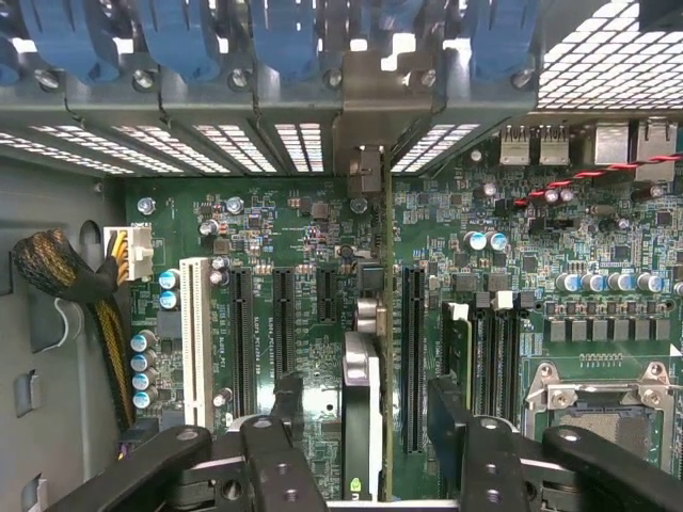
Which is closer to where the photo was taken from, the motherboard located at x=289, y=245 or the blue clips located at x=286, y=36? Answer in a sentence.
Of the blue clips located at x=286, y=36 and the motherboard located at x=289, y=245, the one nearer the lens is the blue clips.
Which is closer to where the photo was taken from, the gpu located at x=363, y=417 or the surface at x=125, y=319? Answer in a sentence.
Of the surface at x=125, y=319 and the gpu located at x=363, y=417, the one nearer the lens is the gpu located at x=363, y=417.
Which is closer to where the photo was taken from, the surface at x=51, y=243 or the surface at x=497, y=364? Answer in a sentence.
Of the surface at x=497, y=364 and the surface at x=51, y=243, the one nearer the lens is the surface at x=51, y=243.
